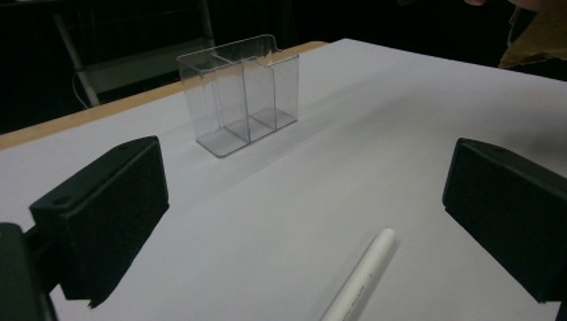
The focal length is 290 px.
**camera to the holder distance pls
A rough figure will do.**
0.30 meters

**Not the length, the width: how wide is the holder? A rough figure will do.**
0.13 meters

